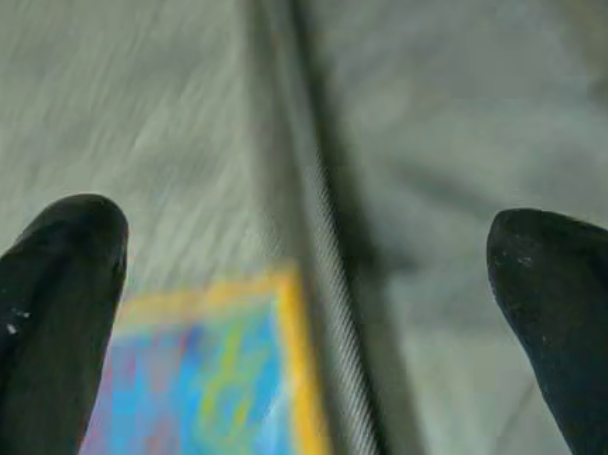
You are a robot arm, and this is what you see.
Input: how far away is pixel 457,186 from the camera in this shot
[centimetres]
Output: 88.0 cm
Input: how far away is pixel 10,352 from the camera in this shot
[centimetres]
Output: 6.0 cm
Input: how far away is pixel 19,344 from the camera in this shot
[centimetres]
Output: 6.1 cm
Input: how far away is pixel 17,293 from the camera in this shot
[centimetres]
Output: 6.7 cm
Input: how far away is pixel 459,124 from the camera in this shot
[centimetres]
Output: 93.6 cm
